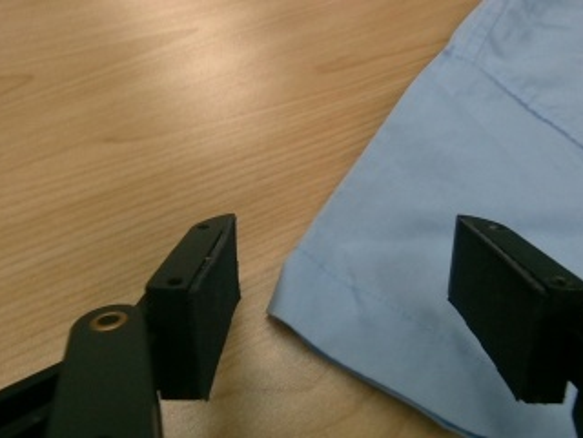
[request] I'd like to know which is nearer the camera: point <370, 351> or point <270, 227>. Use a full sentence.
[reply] Between point <370, 351> and point <270, 227>, the lens is nearest to point <370, 351>.
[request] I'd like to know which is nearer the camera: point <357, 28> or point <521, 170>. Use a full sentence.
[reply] Between point <357, 28> and point <521, 170>, the lens is nearest to point <521, 170>.
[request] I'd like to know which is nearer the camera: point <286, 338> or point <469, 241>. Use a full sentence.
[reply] Between point <286, 338> and point <469, 241>, the lens is nearest to point <469, 241>.
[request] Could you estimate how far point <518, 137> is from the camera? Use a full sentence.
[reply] From the viewpoint of this photo, point <518, 137> is 144 millimeters away.
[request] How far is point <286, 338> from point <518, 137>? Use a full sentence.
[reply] distance from point <286, 338> to point <518, 137> is roughly 113 millimeters
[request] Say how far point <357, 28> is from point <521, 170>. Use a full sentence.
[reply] Taking depth into account, point <357, 28> and point <521, 170> are 103 millimeters apart.
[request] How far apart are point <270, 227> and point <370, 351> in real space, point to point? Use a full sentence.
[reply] The segment joining point <270, 227> and point <370, 351> has a length of 49 millimeters.
